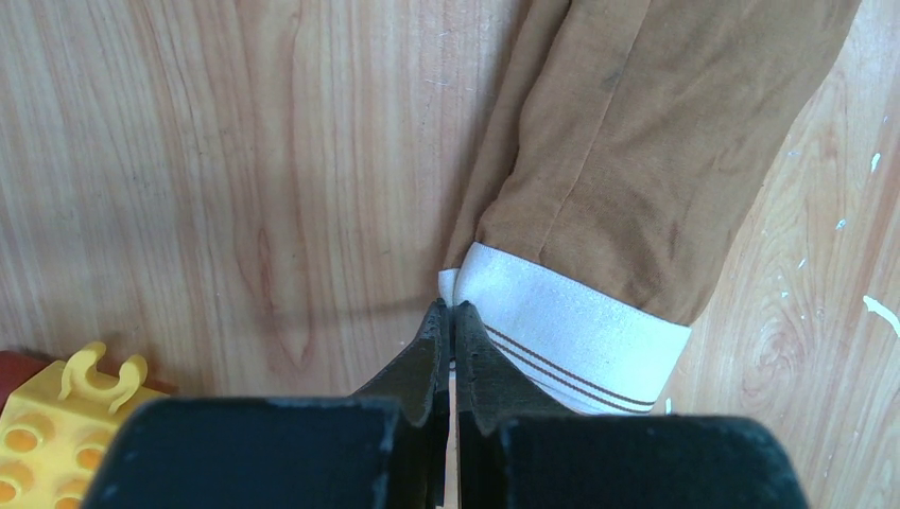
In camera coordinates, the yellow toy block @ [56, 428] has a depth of 0.117 m.
